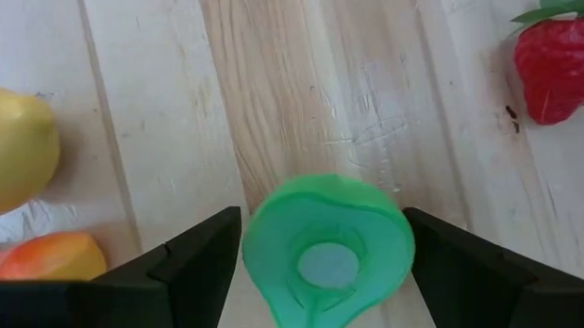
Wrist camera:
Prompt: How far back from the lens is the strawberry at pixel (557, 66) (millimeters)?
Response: 90

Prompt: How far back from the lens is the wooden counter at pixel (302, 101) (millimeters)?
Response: 114

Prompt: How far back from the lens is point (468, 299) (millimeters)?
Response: 70

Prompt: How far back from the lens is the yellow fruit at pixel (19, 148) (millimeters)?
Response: 93

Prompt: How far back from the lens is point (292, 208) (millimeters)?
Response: 81

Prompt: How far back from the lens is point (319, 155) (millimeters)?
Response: 113

